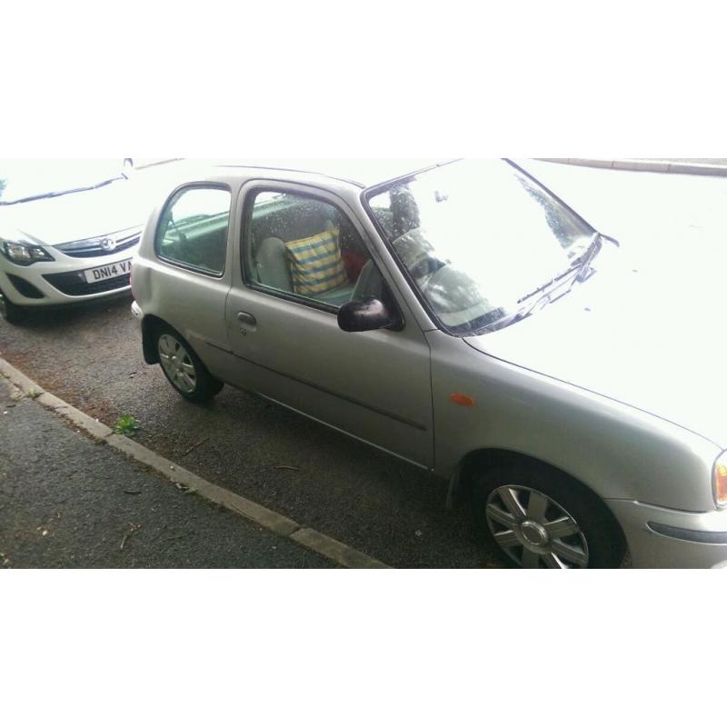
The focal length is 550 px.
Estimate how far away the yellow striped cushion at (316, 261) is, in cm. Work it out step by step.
Endpoints: (312, 235), (323, 293)
Physical size ~ 27.7 cm
Size in pixels = sqrt((323 - 312)**2 + (293 - 235)**2) = 59 px
Distance from the camera = focal length * physical size / size in pixels = 550 * 27.7 / 59 = 258.2 cm
